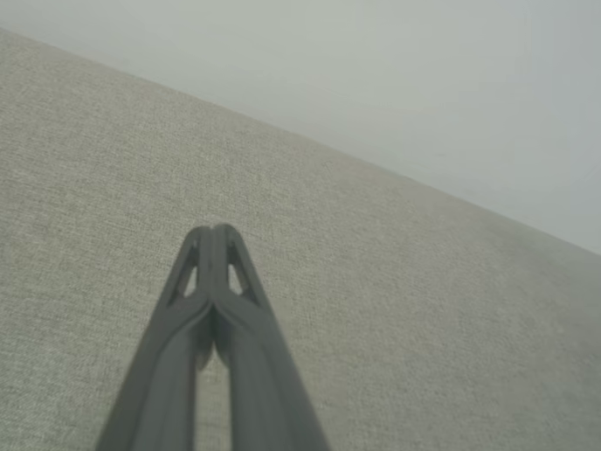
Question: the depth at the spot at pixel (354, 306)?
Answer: Around 26.6 cm.

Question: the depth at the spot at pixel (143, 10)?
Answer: Around 48.9 cm.

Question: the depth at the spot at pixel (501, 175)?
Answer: Around 72.5 cm.

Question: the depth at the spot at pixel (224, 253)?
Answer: Around 9.4 cm.

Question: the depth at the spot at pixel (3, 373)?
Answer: Around 14.4 cm.

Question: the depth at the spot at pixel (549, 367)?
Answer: Around 31.8 cm.

